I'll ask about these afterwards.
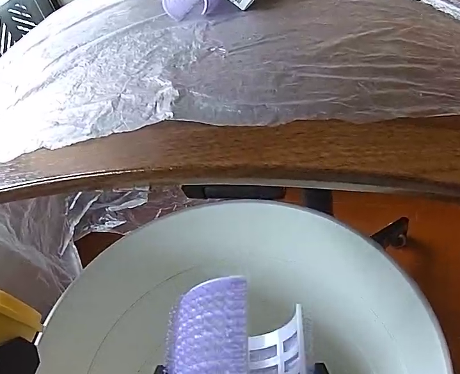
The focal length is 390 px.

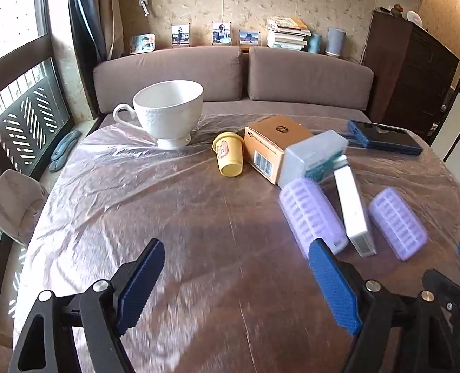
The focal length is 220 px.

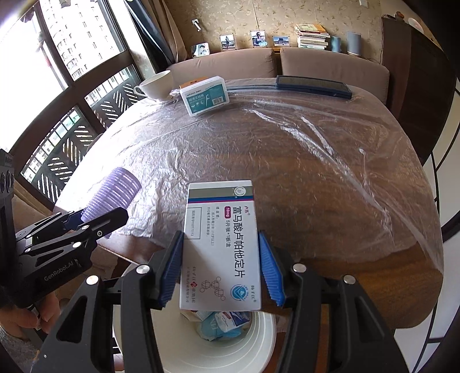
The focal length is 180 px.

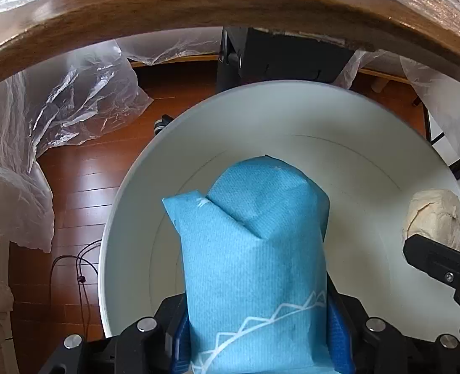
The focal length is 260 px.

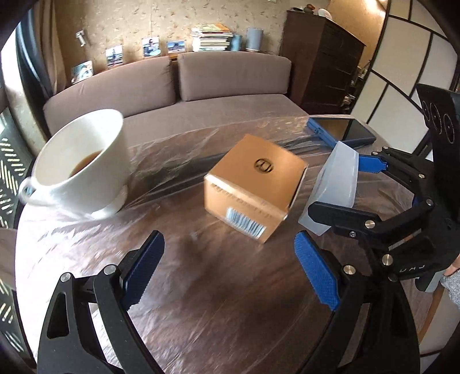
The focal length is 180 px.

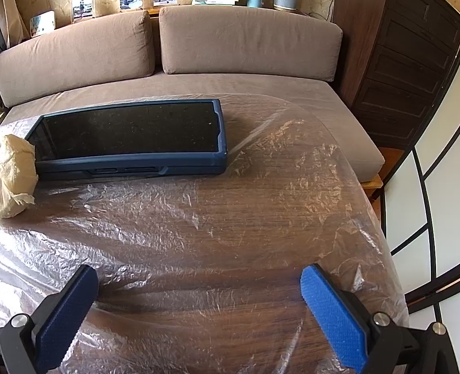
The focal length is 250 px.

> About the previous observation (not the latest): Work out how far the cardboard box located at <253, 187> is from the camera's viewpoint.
4.0 in from the camera.
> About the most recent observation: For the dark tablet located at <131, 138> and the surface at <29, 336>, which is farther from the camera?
The dark tablet located at <131, 138> is further.
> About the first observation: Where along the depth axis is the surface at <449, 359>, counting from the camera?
Approximately 6.8 in.
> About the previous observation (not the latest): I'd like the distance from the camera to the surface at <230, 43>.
I'd say 40.7 in.
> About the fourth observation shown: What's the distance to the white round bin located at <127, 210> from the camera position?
5.4 in.
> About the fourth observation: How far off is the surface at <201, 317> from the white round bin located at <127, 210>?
Around 3.1 in.
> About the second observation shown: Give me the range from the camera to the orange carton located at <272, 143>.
That's 8.1 in.
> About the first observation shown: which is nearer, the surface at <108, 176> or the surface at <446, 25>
The surface at <108, 176> is closer to the camera.
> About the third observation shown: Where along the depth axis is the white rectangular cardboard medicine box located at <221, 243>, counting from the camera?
Estimated at 4.4 in.
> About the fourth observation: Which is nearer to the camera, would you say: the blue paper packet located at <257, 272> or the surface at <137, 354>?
The surface at <137, 354> is closer.
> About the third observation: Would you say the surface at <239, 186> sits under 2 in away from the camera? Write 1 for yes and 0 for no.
0
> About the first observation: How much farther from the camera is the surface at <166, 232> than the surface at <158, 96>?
3.0 in.
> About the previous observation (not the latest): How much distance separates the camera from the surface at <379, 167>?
The depth is 5.0 in.
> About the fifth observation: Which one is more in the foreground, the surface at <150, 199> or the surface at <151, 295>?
The surface at <151, 295> is closer to the camera.
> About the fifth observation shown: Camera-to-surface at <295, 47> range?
I'd estimate 44.1 in.
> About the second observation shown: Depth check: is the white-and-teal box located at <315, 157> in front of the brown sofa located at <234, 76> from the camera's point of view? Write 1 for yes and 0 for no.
1
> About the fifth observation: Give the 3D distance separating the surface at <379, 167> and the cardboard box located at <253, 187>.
Roughly 5.5 in in a straight line.
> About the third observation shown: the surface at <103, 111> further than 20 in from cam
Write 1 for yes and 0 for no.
1
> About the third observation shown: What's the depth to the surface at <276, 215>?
The surface at <276, 215> sits about 6.2 in away.
